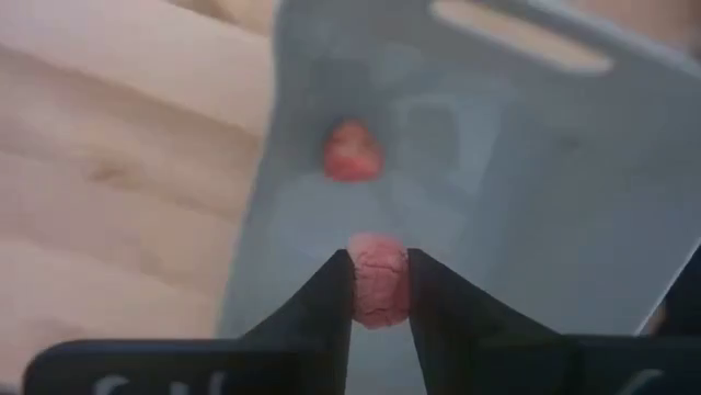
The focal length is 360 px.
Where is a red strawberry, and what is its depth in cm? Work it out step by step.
Location: (352, 148)
Edge pixels: (353, 120), (353, 181)
Span in the image = 181 - 120 = 61 px
True span ≈ 2.9 cm
Depth = focal length × true span / span in the image = 360 × 2.9 / 61 = 17.1 cm
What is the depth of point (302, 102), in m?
0.175
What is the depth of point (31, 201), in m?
0.184
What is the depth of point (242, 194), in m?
0.187
